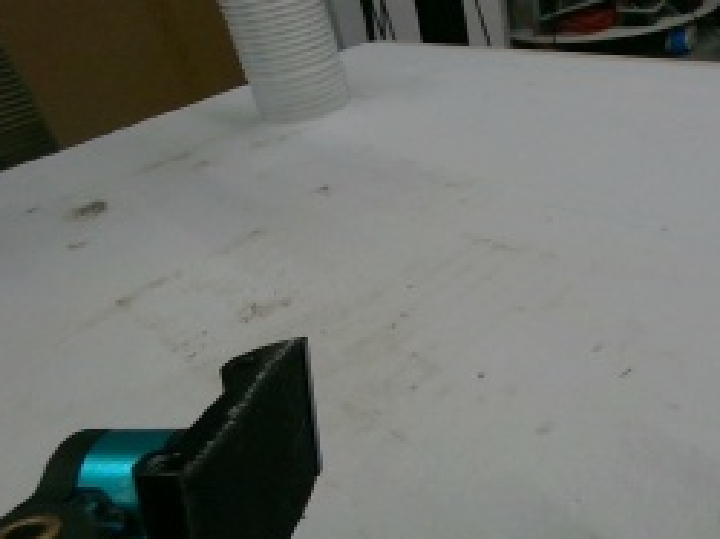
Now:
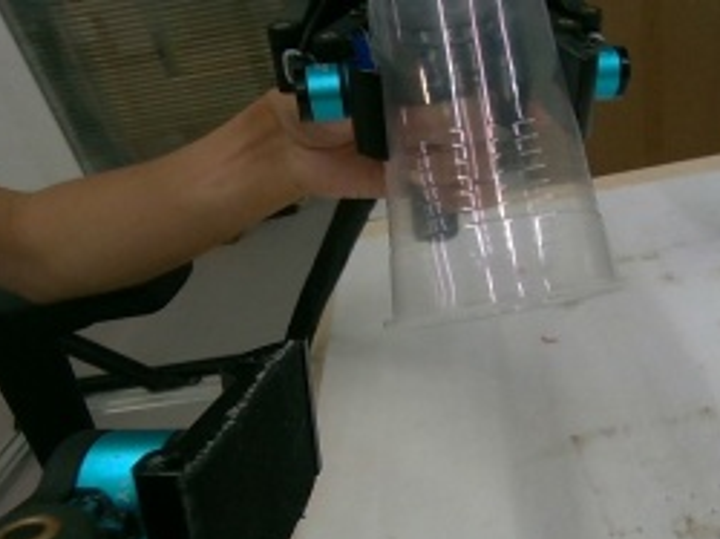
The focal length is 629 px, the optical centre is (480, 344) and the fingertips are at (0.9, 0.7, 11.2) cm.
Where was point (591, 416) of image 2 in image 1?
[136, 279]
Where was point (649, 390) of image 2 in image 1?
[196, 240]
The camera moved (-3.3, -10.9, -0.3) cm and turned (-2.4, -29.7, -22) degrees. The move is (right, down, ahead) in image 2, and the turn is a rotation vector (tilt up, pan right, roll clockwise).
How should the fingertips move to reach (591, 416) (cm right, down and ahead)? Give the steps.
In image 1: (136, 279)
Lens distortion: small
Without the rotation = (136, 279) rotated by (2.4, 29.7, 22) degrees = (531, 209)
Parallax in y = 209 − 416 = -207 px
Pixels from centre = 209 − 344 = -135 px
Depth = (focal length × move down − pixels from centre × move ahead) / parallax = (629 × (-10.9) − (-135) × (-0.3)) / (-207) = (-6856.1 − 40.5) / (-207) = -6896.6 / (-207) = 33.3 cm
Right of the camera = (x − centre x) × depth / focal length = (591 − 480) × 33.3 / 629 = 5.9 cm
Down from the camera = (y − centre y) × depth / focal length = (416 − 344) × 33.3 / 629 = 3.8 cm
Offset = (right, down, depth) − fingertips = (5.9, 3.8, 33.3) − (0.9, 0.7, 11.2) = (5.0, 3.1, 22.1) cm
Between the fingers? no
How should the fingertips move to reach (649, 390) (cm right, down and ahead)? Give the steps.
In image 1: (196, 240)
Lens distortion: small
Without the rotation = (196, 240) rotated by (2.4, 29.7, 22) degrees = (591, 188)
Parallax in y = 188 − 390 = -202 px
Pixels from centre = 188 − 344 = -156 px
Depth = (focal length × move down − pixels from centre × move ahead) / parallax = (629 × (-10.9) − (-156) × (-0.3)) / (-202) = (-6856.1 − 46.8) / (-202) = -6902.9 / (-202) = 34.2 cm
Right of the camera = (x − centre x) × depth / focal length = (649 − 480) × 34.2 / 629 = 9.2 cm
Down from the camera = (y − centre y) × depth / focal length = (390 − 344) × 34.2 / 629 = 2.5 cm
Offset = (right, down, depth) − fingertips = (9.2, 2.5, 34.2) − (0.9, 0.7, 11.2) = (8.3, 1.8, 23.0) cm
Between the fingers? no
